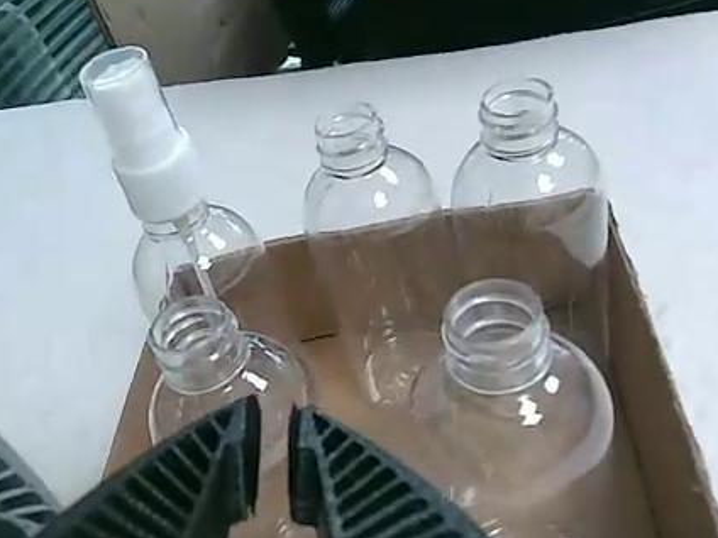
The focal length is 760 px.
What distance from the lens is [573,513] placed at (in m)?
0.255

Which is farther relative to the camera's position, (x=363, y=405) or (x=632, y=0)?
(x=632, y=0)

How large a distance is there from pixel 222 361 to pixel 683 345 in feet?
0.626

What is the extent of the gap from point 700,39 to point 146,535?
0.445 metres

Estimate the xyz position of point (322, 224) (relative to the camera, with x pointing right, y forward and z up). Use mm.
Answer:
(-11, 239, 14)

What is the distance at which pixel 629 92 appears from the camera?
428 millimetres

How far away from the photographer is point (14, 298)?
1.362ft

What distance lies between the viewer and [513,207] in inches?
8.61

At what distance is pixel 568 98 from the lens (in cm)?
43.7

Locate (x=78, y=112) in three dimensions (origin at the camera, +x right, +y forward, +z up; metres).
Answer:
(-0.220, 0.591, 0.123)

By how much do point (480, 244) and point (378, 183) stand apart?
37 millimetres

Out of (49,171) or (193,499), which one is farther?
(49,171)

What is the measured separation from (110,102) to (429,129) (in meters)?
0.271

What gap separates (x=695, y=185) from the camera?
361mm

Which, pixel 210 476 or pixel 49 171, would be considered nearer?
pixel 210 476

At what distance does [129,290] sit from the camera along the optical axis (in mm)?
400

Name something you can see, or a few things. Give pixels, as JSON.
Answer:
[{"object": "cardboard box", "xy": [656, 455]}]

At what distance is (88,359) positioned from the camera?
0.365 metres
